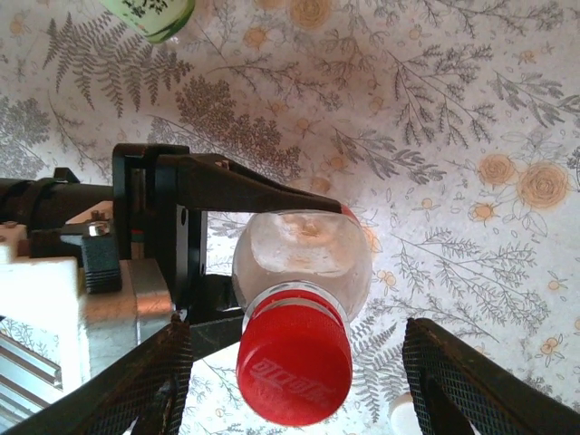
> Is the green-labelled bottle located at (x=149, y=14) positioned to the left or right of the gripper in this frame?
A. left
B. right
A
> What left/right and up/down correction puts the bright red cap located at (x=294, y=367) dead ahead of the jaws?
left: 0.1 cm and down: 0.3 cm
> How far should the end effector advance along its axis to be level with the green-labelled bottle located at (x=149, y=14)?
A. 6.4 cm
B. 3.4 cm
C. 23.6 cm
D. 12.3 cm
C
